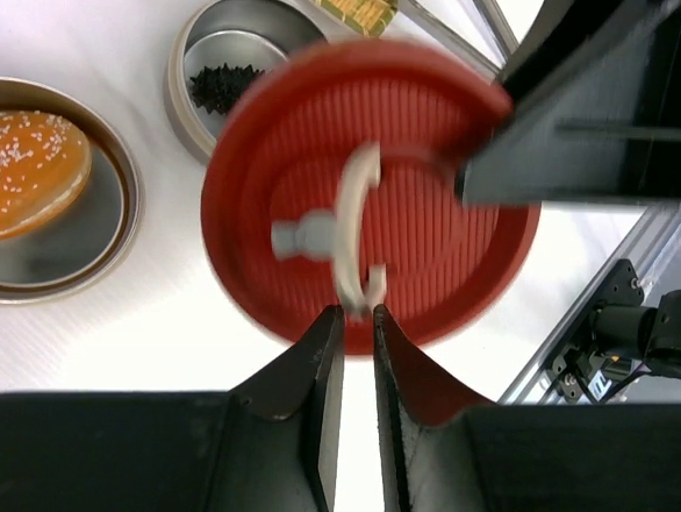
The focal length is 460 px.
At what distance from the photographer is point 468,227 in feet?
0.541

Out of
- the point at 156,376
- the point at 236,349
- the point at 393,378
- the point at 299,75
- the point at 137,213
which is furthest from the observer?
the point at 236,349

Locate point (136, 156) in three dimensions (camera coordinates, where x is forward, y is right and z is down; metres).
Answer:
(0.297, -0.132, -0.065)

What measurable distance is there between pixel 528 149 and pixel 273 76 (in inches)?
3.11

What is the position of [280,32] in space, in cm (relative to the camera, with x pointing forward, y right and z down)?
(31.7, -4.2, -15.6)

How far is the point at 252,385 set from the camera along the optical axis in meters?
0.083

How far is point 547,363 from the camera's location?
501 millimetres

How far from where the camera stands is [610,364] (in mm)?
555

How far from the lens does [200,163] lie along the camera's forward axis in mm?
315

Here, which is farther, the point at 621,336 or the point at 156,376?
the point at 621,336

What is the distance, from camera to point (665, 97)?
145 mm

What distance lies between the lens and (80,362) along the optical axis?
0.925 feet

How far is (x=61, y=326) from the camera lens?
0.277 m

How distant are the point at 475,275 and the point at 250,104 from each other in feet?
0.336

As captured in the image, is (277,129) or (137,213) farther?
(137,213)

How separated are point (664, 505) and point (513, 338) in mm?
483

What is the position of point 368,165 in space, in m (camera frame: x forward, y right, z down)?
(0.139, 0.009, -0.028)

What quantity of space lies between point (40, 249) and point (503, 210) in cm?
25.7

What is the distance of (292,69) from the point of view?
0.128 metres

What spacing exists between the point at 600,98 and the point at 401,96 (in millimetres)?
62

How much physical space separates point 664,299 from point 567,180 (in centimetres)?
41.9

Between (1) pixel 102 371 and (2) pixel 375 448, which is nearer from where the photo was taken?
(1) pixel 102 371

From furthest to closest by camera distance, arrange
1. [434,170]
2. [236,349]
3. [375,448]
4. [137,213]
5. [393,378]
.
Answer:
[375,448] > [236,349] > [137,213] > [434,170] > [393,378]
